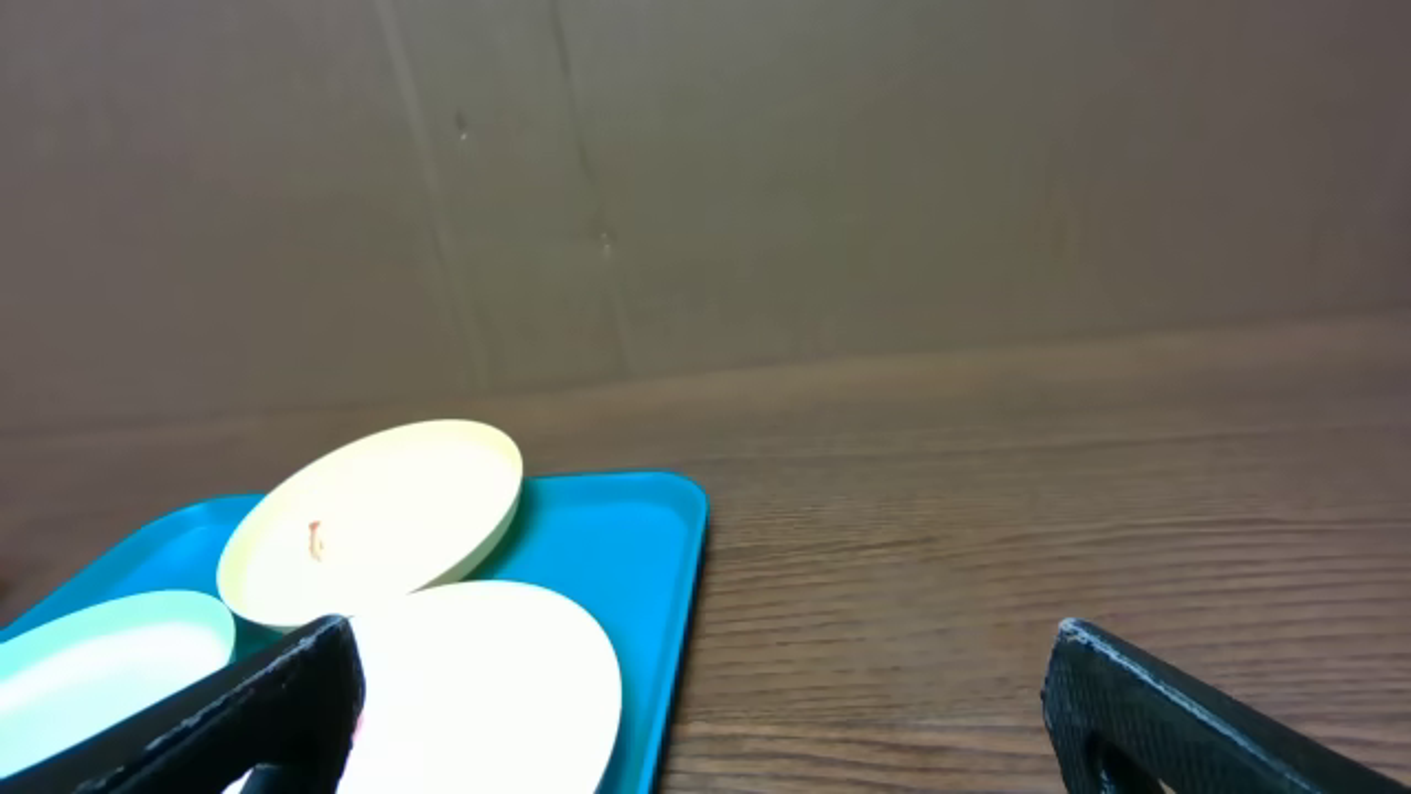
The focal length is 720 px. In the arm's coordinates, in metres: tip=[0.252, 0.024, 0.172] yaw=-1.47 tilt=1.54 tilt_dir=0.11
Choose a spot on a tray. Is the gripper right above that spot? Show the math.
Tray: pixel (605, 539)
Going straight down, the gripper lands: below the image
Offset right in the image ≈ -0.089 m
Offset up in the image ≈ 0.277 m
Image right, in the arm's axes = (cos(yaw), sin(yaw)) = (cos(-1.47), sin(-1.47)) = (0.101, -0.995)
Image up, in the arm's axes = (-sin(yaw), cos(yaw)) = (0.995, 0.101)
Move = offset right * image right + offset up * image up = -0.089 * (0.101, -0.995) + 0.277 * (0.995, 0.101) = (0.267, 0.117) m
Target = tip + move = (0.252, 0.024) + (0.267, 0.117) = (0.519, 0.141) m
Distance to move = sqrt(0.267^2 + 0.117^2) = 0.292 m
Lined up (within 0.02 m)? 0.292 >= 0.02, so no
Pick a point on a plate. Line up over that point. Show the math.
Plate: pixel (380, 526)
Going straight down, the gripper lands: below the image
Offset right in the image ≈ -0.241 m
Offset up in the image ≈ 0.308 m
Image right, in the arm's axes = (cos(yaw), sin(yaw)) = (cos(-1.47), sin(-1.47)) = (0.101, -0.995)
Image up, in the arm's axes = (-sin(yaw), cos(yaw)) = (0.995, 0.101)
Move = offset right * image right + offset up * image up = -0.241 * (0.101, -0.995) + 0.308 * (0.995, 0.101) = (0.282, 0.271) m
Target = tip + move = (0.252, 0.024) + (0.282, 0.271) = (0.534, 0.295) m
Distance to move = sqrt(0.282^2 + 0.271^2) = 0.391 m
Already lined up (within 0.02 m)? 0.391 >= 0.02, so no
